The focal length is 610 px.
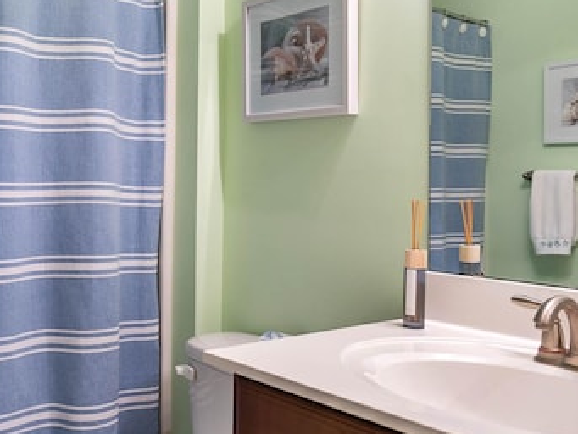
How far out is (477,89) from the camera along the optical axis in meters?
1.25

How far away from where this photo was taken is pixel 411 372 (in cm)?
105

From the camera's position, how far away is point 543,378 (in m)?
0.99

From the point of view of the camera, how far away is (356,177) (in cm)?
145

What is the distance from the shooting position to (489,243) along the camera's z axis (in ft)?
4.07

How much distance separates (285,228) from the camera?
5.31ft

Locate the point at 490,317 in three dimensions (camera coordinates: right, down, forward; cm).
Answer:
(38, 19, 121)

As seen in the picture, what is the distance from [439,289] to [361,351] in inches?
11.3

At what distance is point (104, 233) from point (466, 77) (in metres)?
0.98

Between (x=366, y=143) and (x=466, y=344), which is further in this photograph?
(x=366, y=143)

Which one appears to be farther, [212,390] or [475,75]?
[212,390]

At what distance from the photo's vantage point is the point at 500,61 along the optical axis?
1.21 m

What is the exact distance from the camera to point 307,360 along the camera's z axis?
996 millimetres

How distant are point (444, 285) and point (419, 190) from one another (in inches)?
8.1

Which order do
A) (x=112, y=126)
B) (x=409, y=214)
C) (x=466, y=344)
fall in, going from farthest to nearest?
(x=112, y=126) → (x=409, y=214) → (x=466, y=344)

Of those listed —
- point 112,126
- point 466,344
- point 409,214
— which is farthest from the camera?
point 112,126

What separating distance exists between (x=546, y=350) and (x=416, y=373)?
0.21m

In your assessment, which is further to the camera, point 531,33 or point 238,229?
point 238,229

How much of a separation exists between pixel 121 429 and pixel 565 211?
1.29 meters

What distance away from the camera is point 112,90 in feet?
5.29

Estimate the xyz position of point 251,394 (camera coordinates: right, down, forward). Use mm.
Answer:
(-62, 281, 982)

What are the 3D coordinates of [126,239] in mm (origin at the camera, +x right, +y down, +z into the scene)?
(-470, 65, 1718)

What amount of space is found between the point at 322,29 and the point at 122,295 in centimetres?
91
